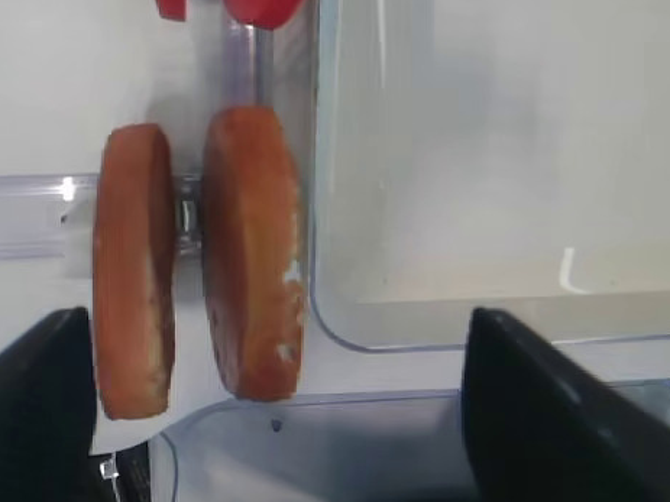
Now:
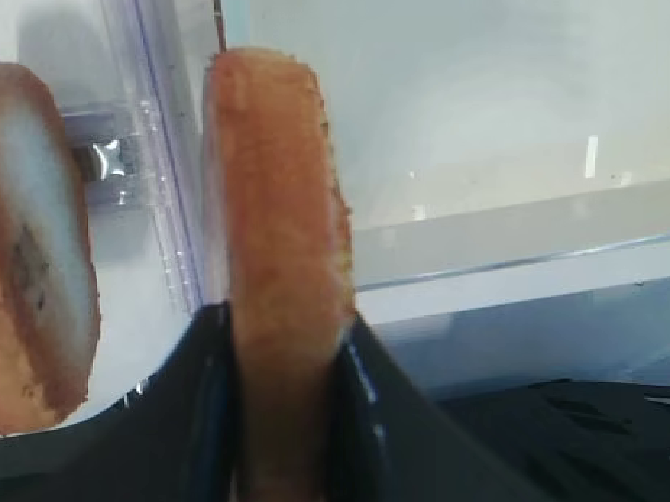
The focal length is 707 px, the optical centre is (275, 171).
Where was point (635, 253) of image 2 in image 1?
[621, 356]
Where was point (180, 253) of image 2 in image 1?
hidden
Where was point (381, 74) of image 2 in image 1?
[427, 174]
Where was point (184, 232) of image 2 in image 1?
hidden
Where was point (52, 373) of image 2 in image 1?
[166, 370]
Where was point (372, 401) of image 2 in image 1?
on the gripper
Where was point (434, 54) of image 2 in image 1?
[472, 164]
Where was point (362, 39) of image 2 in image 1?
[416, 145]
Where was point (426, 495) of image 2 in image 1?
on the gripper
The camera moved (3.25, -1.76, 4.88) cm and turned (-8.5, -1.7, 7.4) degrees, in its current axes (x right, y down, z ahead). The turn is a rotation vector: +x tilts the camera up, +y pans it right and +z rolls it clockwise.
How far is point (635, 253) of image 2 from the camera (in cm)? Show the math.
Same point in image 1: (621, 356)
Lens distortion: small
Corrected for the turn = (621, 356) rotated by (8.5, 1.7, -7.4) degrees = (653, 203)
Shift in y = 203 - 253 = -50 px
Pixels from centre = 203 - 171 = 32 px
Depth = (focal length * move down - pixels from centre * move ahead) / shift = (707 * (-1.76) - 32 * 4.88) / (-50) = (-1244.32 - 156.16) / (-50) = -1400.48 / (-50) = 28.0 cm
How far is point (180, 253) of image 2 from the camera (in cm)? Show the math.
Same point in image 1: hidden, so can't triangulate
Depth by eye ≈ 25.9 cm
